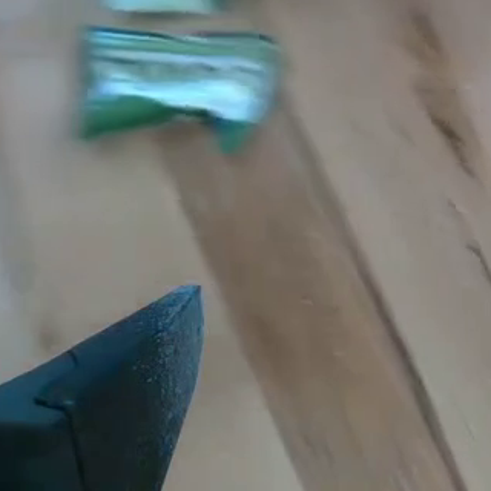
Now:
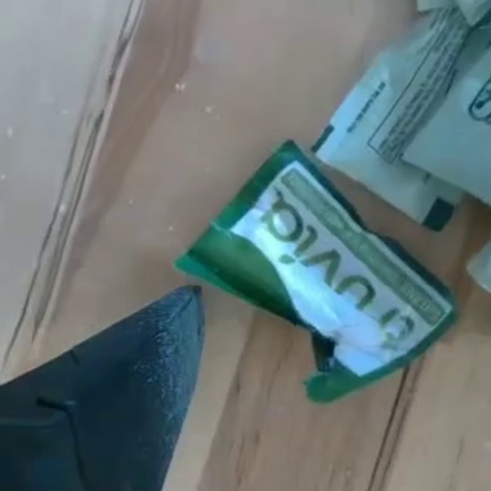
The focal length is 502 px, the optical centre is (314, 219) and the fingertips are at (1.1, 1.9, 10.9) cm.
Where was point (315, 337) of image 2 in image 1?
[201, 117]
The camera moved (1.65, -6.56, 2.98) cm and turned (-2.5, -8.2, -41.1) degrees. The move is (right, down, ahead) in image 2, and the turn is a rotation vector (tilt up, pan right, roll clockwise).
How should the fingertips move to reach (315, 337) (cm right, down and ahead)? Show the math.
Same point in image 1: (201, 117)
Lens distortion: small
With the camera's turn undone = (201, 117) rotated by (2.5, 8.2, 41.1) degrees = (370, 72)
Parallax in y = 72 − 337 = -265 px
Pixels from centre = 72 − 219 = -147 px
Depth = (focal length × move down − pixels from centre × move ahead) ÷ parallax = (502 × (-6.56) − (-147) × 2.98) ÷ (-265) = (-3293.12 − (-438.06)) ÷ (-265) = -2855.06 ÷ (-265) = 10.8 cm
Right of the camera = (x − centre x) × depth ÷ focal length = (315 − 314) × 10.8 ÷ 502 = 0.0 cm
Down from the camera = (y − centre y) × depth ÷ focal length = (337 − 219) × 10.8 ÷ 502 = 2.5 cm
From the fingertips = (right, down, depth) − fingertips = (0.0, 2.5, 10.8) − (1.1, 1.9, 10.9) = (-1.1, 0.6, -0.1) cm
Between the fingers? yes
